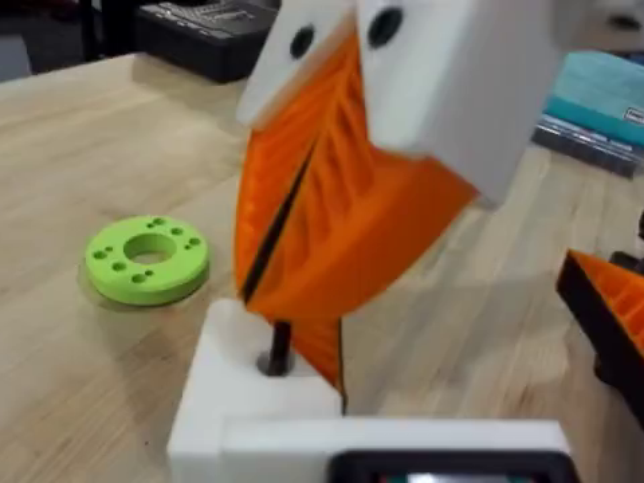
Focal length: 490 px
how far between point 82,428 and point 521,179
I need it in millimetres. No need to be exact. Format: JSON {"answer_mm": 564}
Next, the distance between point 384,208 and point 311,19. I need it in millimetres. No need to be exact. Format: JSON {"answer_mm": 81}
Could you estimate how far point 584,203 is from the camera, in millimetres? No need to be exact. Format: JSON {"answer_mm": 610}
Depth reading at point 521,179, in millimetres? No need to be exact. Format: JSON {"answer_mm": 634}
